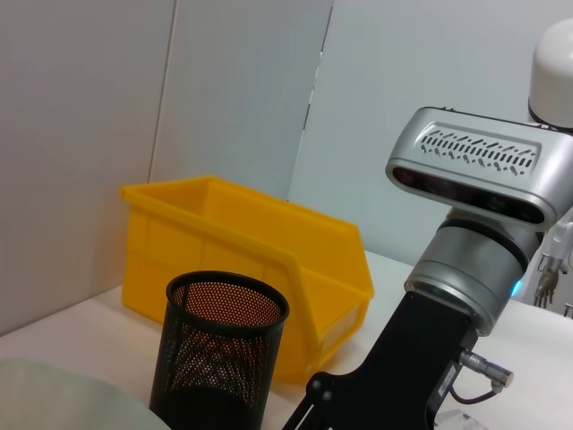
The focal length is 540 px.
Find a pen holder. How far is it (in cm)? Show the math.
Pixel: (223, 359)
Edges: (159, 345), (275, 361)
Size in pixels = √((275 − 159)² + (361 − 345)²) = 117 px
Real size ≈ 7.6 cm
Distance from the camera = focal length × real size / size in pixels = 540 × 7.6 / 117 = 35.1 cm
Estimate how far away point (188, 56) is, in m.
0.562
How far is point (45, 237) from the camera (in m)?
0.462
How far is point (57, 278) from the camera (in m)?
0.490
